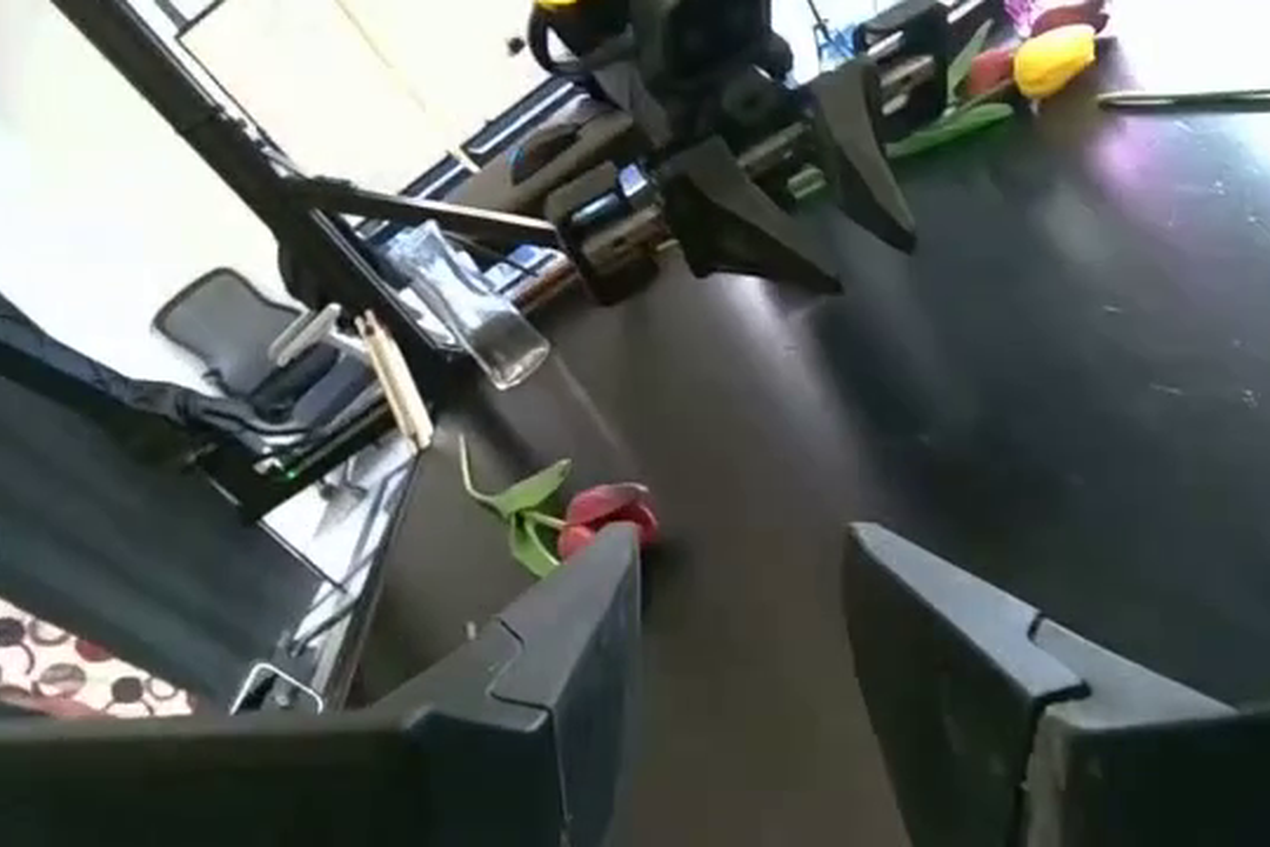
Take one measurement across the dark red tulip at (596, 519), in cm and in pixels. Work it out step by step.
True size ≈ 4.1 cm
Edges: (566, 524), (652, 511)
Size in pixels = √((652 - 566)² + (524 - 511)²) = 87 px
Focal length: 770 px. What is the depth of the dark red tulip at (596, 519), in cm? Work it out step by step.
Distance = focal length · true size / size in pixels = 770 · 4.1 / 87 = 36.3 cm
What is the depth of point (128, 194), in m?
3.08
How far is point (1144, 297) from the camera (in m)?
0.30
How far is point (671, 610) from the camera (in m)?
0.33
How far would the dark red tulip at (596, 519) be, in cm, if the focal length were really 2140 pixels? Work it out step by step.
Distance = focal length · true size / size in pixels = 2140 · 4.1 / 87 = 100.9 cm
